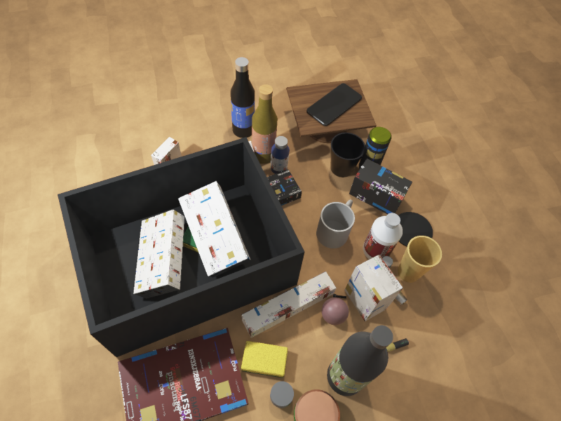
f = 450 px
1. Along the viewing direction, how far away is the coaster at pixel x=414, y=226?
Approximately 109.0 centimeters
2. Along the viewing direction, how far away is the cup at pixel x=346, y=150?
Approximately 115.9 centimeters
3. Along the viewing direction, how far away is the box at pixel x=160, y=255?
Approximately 94.6 centimeters
